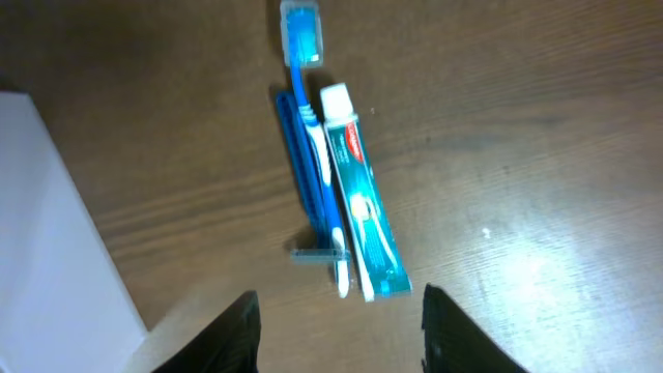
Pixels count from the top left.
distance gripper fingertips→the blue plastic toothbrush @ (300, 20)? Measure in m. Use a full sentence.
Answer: The distance separating the blue plastic toothbrush @ (300, 20) from the fingertips is 0.168 m.
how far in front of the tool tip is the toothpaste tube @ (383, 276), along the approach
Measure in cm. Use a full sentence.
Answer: To be level with the toothpaste tube @ (383, 276), the gripper must still advance 11.4 cm.
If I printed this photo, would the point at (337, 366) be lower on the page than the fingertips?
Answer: Yes.
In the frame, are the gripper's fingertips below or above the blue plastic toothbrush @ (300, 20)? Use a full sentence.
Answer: In the frame, the gripper's fingertips are below the blue plastic toothbrush @ (300, 20).
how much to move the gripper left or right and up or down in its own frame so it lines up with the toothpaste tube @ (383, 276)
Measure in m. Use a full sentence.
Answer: It's 0.038 m right and 0.082 m down in the gripper's frame.
